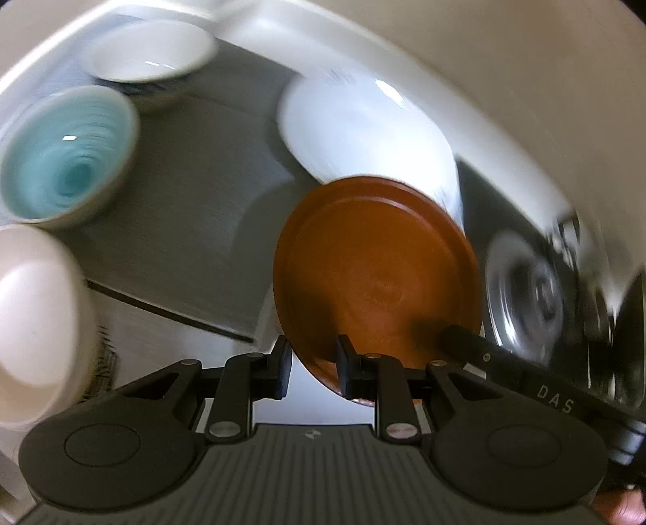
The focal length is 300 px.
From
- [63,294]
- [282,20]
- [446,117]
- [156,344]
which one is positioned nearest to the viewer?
[63,294]

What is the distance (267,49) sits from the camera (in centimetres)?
30.8

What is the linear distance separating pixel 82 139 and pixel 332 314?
245 millimetres

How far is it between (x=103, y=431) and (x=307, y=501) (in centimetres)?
4.8

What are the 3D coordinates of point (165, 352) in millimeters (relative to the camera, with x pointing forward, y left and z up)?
(178, 99, -56)

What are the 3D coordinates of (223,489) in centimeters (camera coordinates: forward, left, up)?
(4.1, 1.6, -3.9)

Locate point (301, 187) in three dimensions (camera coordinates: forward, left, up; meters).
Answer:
(0.256, 0.011, 0.071)

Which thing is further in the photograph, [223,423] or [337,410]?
[337,410]

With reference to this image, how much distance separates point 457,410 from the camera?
0.207 ft

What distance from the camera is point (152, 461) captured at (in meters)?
0.044

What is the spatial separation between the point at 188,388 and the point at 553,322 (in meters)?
0.414

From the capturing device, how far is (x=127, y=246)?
18.8 cm

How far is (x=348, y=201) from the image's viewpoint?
176mm

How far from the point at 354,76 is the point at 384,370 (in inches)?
13.52

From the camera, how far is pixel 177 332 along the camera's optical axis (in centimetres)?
18.5

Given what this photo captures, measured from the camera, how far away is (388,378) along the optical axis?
8.5 cm

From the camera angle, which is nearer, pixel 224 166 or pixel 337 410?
pixel 337 410

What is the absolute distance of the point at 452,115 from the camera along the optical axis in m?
0.393

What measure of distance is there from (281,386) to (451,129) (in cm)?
45.6

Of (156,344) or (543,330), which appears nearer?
(156,344)

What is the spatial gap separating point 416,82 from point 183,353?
453mm

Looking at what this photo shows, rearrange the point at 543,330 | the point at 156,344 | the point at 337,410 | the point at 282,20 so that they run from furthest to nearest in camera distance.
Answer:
the point at 282,20, the point at 543,330, the point at 337,410, the point at 156,344

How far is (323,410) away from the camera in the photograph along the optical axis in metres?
0.200
